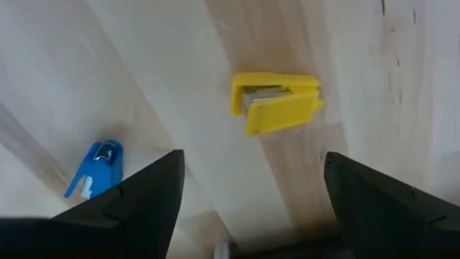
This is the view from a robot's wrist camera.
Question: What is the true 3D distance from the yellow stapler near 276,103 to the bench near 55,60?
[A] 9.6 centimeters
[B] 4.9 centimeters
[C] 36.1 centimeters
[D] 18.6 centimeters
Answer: [A]

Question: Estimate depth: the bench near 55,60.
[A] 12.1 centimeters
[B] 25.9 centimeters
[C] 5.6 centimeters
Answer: [A]

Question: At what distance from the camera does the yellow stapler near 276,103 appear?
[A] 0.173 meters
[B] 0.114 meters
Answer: [B]

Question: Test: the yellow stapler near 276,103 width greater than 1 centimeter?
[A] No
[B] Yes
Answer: [B]

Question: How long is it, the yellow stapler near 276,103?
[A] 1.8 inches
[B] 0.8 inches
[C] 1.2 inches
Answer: [A]

